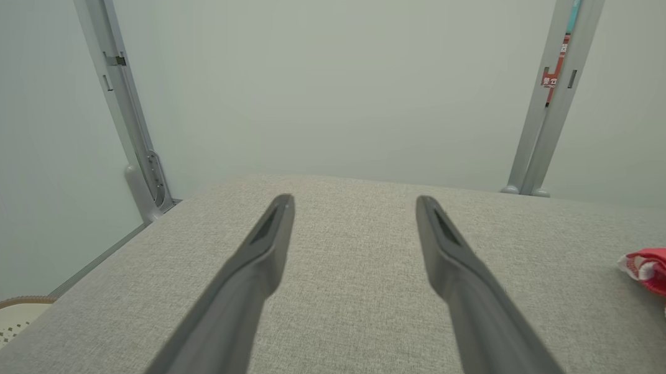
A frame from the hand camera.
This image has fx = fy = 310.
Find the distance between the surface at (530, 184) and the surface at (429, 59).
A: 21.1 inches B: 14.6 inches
B

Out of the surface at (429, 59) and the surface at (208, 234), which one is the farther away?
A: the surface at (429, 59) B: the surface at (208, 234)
A

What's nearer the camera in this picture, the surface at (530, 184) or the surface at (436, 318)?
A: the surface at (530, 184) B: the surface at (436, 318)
B

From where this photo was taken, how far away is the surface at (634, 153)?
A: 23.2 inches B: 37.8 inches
A

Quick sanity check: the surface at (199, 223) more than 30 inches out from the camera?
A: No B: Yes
A

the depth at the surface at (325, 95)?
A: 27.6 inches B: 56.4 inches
A

